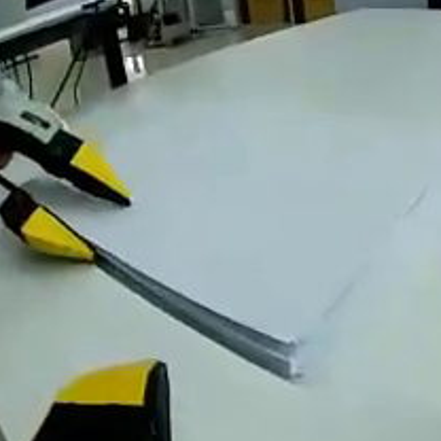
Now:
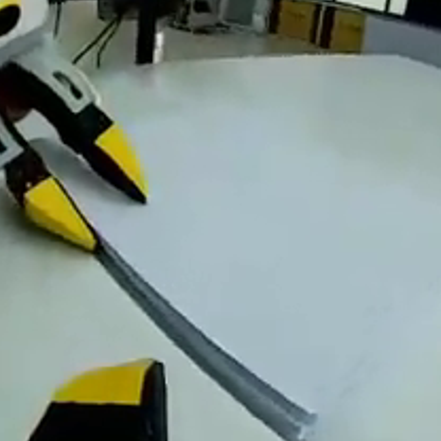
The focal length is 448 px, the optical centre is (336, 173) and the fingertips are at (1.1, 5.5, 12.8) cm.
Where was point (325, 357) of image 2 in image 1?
[304, 292]
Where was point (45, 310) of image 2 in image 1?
[56, 326]
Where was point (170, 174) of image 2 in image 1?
[151, 177]
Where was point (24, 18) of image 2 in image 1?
out of view
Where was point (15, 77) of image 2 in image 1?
out of view
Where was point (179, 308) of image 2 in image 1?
[168, 285]
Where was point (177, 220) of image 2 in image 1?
[162, 215]
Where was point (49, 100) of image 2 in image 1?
[22, 139]
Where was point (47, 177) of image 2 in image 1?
[36, 207]
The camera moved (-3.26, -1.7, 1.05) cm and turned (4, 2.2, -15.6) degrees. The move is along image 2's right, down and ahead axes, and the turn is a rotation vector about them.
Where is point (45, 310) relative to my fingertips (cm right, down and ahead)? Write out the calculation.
In image 1: (56, 326)
Lens distortion: too large to triangulate
Estimated depth ≈ 17.4 cm
Right of the camera ≈ -14.0 cm
Down from the camera ≈ 6.6 cm
Offset = (right, down, depth) - fingertips = (-14.0, 6.6, 17.4) - (1.1, 5.5, 12.8) = (-15.1, 1.1, 4.6) cm
Would the fingertips close on that exact spot? no
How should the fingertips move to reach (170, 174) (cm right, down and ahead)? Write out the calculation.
In image 1: (151, 177)
Lens distortion: too large to triangulate
Estimated depth ≈ 30.2 cm
Right of the camera ≈ -11.8 cm
Down from the camera ≈ 0.1 cm
Offset = (right, down, depth) - fingertips = (-11.8, 0.1, 30.2) - (1.1, 5.5, 12.8) = (-12.9, -5.4, 17.4) cm
Would the fingertips close on that exact spot? no
